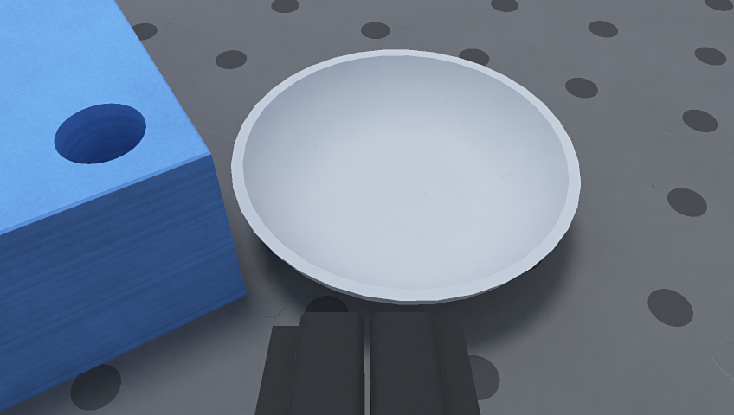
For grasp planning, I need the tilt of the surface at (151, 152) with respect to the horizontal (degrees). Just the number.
0
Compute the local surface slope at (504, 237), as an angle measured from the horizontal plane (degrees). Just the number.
37
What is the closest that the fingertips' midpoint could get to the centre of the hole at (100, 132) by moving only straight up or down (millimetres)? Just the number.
73
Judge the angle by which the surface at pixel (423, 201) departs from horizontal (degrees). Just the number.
0
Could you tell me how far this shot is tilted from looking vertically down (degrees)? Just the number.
40
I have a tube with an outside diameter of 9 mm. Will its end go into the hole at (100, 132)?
yes
